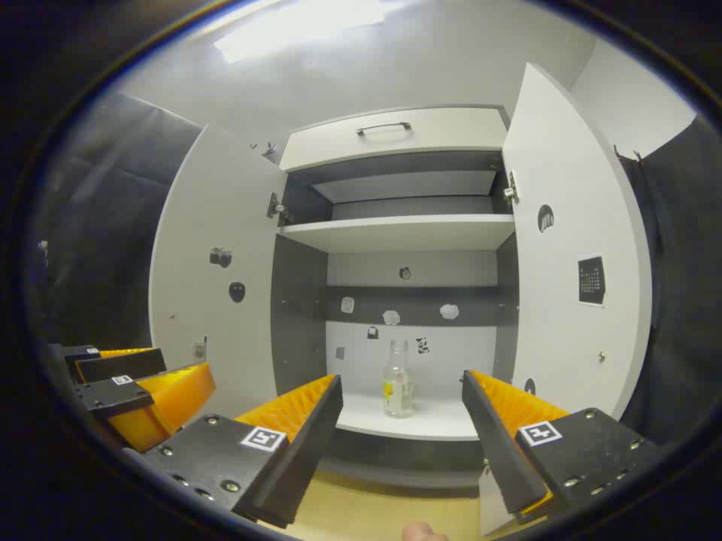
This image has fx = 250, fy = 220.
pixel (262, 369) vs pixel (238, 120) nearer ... pixel (262, 369)
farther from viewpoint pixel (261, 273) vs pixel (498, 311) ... pixel (498, 311)
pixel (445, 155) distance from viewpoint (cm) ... 41.2
